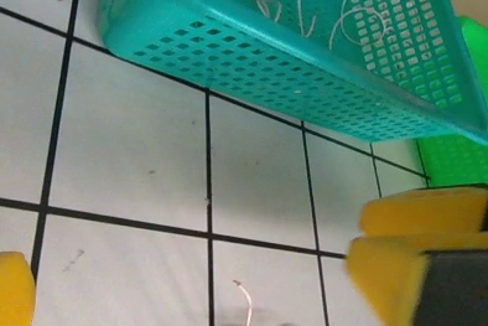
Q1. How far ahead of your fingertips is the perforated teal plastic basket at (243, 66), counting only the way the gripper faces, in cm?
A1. 20.1cm

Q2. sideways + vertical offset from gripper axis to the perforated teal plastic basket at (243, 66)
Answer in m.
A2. 0.016m to the left and 0.040m down

